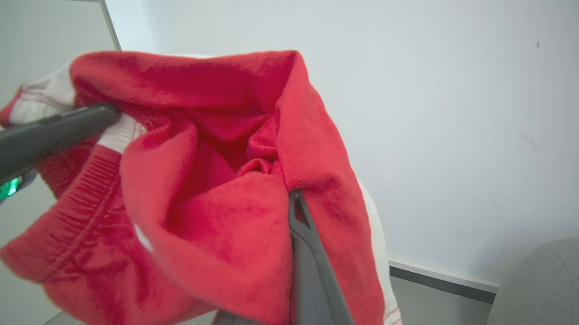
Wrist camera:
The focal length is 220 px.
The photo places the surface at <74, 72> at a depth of 9 cm.
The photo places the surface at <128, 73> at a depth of 10 cm.
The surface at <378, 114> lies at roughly 50 cm from the camera.
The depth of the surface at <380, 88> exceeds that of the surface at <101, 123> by 37 cm.
